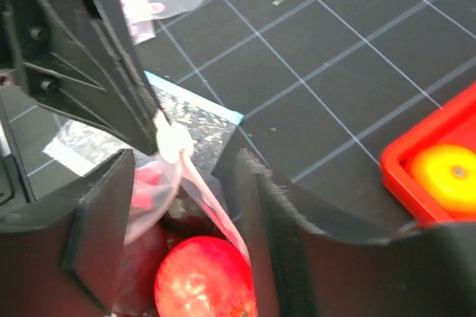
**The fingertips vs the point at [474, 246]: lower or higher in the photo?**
higher

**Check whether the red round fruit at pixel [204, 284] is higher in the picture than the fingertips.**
no

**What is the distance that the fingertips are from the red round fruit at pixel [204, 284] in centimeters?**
14.8

